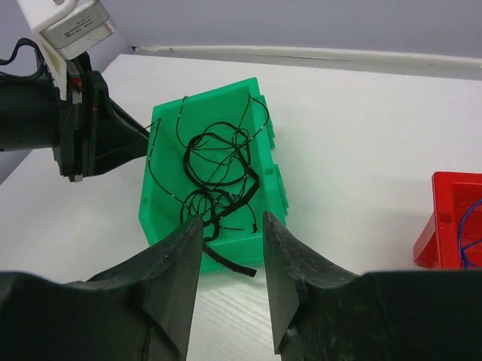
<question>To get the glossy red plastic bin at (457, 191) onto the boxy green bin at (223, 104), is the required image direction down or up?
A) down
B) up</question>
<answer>B)</answer>
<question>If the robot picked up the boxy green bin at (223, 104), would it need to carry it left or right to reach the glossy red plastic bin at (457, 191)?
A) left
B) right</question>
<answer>B)</answer>
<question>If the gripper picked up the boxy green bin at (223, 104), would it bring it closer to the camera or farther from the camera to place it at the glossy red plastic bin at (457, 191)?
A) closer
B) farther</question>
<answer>A)</answer>
